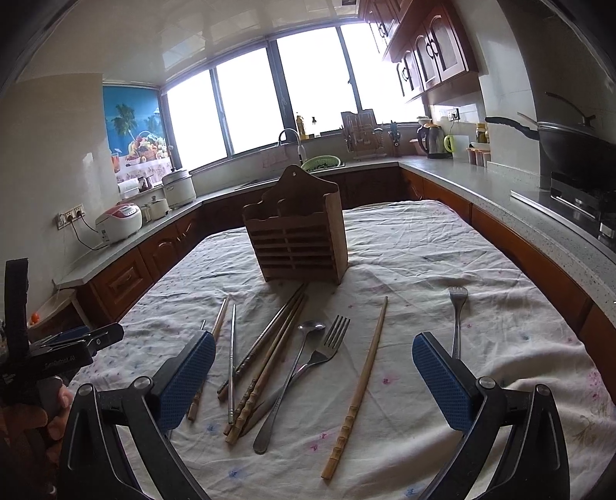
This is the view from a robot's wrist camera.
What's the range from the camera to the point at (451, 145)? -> Estimated at 1067 mm.
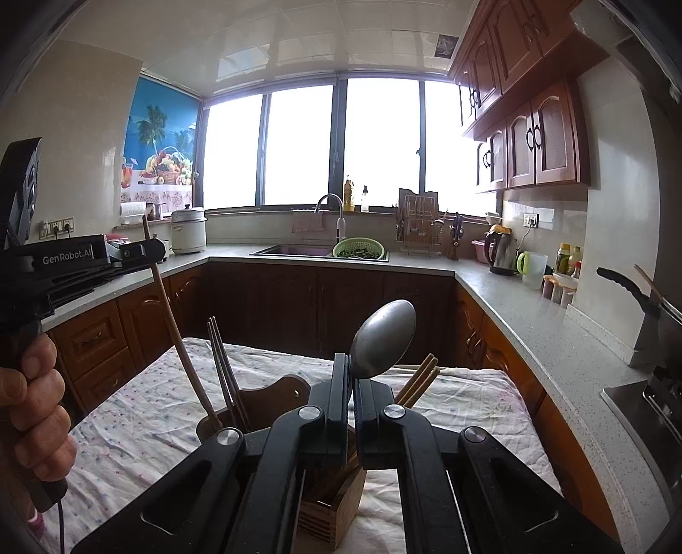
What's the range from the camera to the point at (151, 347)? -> Estimated at 1018 mm.
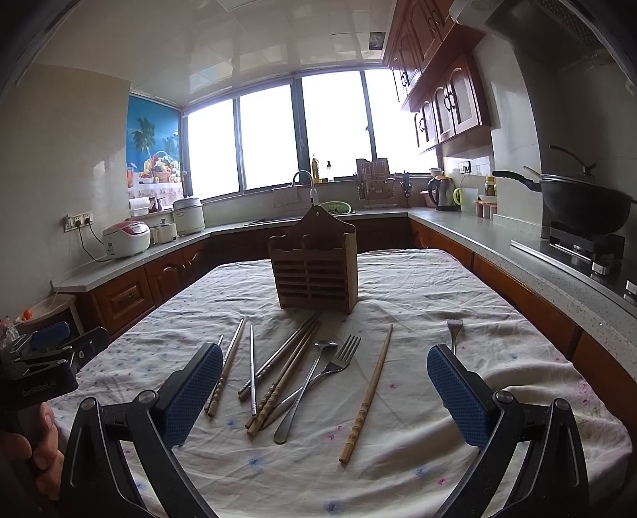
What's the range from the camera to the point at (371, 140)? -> Estimated at 2033 mm.
